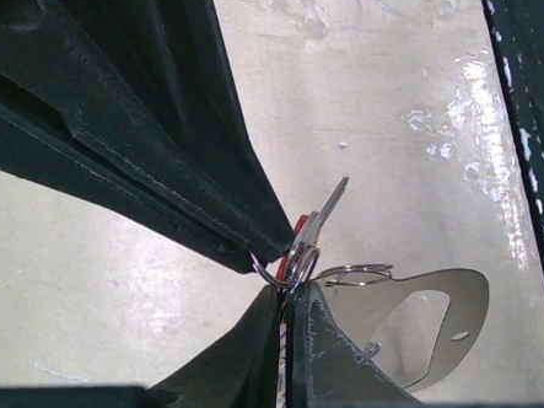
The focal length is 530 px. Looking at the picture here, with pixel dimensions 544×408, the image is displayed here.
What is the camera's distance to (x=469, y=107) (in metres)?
0.299

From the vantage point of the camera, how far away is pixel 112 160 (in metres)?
0.104

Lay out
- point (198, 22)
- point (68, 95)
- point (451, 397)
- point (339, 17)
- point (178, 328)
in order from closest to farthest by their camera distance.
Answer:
1. point (68, 95)
2. point (198, 22)
3. point (451, 397)
4. point (178, 328)
5. point (339, 17)

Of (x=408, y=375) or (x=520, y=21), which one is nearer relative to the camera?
(x=408, y=375)

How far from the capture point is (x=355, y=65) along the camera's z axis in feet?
1.047

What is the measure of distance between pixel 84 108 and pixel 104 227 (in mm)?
237

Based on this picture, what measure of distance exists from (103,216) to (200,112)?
216mm

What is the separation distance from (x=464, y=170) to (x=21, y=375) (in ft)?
0.903

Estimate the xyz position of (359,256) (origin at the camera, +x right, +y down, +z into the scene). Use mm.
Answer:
(49, 29, 289)

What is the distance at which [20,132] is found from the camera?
9.8 centimetres

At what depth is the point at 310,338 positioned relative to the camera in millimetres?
102

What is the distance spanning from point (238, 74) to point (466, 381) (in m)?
0.221

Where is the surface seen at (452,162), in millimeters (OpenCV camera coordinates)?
(103, -23, 293)

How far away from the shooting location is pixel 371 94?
1.025 ft

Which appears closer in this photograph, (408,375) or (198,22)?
(198,22)

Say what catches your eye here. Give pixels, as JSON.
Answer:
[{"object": "keyring", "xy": [350, 270]}, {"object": "red key", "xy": [283, 264]}]

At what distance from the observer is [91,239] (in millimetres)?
321

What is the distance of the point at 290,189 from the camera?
12.08 inches
